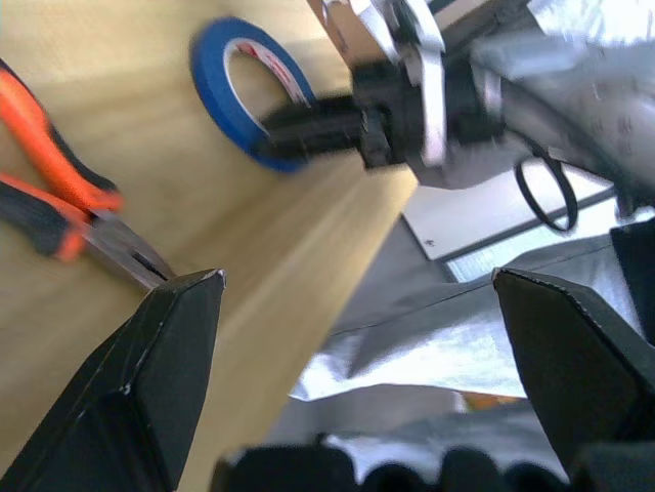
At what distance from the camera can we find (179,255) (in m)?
0.207

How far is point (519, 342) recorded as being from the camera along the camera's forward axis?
9.3cm

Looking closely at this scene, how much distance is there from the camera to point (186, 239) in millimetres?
215

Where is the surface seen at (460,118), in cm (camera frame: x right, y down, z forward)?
(7.7, -7.6, 23.6)

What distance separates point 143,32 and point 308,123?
0.113m

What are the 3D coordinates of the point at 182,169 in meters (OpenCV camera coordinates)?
(-0.082, -0.044, 0.228)

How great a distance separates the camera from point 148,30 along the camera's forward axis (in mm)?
246

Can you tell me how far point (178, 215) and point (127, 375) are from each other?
168 mm

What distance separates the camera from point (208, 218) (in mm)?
230

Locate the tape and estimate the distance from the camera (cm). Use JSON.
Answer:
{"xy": [220, 93], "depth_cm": 25.1}

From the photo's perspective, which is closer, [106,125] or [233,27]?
[106,125]

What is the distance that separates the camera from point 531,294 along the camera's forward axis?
3.48 inches

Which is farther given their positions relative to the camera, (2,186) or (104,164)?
(104,164)

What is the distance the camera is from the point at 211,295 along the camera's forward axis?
95 mm

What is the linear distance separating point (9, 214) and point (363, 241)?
252 mm

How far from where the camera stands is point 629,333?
67mm

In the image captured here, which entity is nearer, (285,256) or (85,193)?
(85,193)

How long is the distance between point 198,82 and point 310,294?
15.4cm
